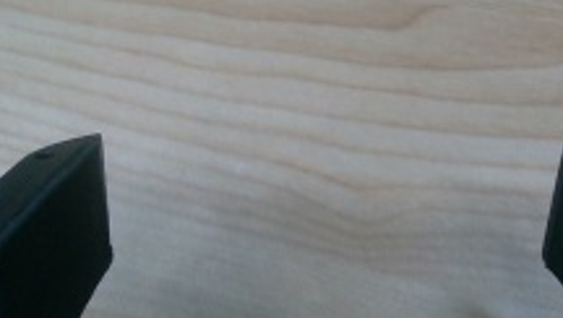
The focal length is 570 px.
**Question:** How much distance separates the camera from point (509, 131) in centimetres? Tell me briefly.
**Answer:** 13.9 cm from the camera.

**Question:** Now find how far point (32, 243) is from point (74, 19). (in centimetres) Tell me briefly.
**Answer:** I'd say 11.2 cm.

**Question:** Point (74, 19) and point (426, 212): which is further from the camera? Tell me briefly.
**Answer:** Point (74, 19), by depth.

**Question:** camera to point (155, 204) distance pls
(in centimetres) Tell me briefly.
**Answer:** 13.1 cm.

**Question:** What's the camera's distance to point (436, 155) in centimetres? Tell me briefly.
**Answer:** It's 13.6 cm away.

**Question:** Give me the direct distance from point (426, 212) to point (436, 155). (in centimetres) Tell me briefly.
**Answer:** Estimated: 1.6 cm.

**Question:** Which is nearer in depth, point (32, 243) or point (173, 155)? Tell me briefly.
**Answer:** Point (32, 243), it seems.

